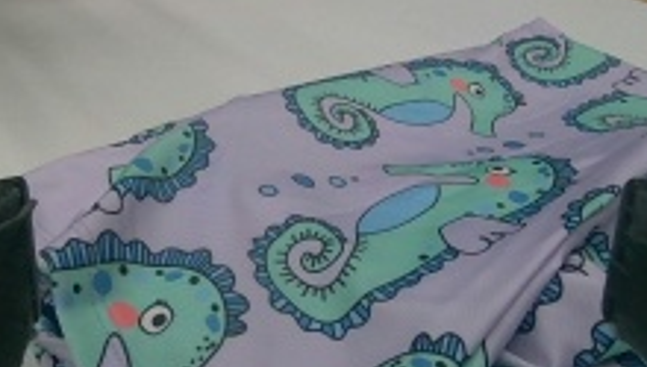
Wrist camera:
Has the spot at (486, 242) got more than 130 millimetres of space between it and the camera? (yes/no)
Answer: yes
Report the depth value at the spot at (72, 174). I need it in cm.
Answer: It's 19.9 centimetres away.
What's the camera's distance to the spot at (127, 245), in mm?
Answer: It's about 181 millimetres away.
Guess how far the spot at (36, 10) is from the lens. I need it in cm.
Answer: 37.9 centimetres or so.
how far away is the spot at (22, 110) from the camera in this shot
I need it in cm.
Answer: Approximately 29.0 centimetres.
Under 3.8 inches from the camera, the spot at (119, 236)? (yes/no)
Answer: no
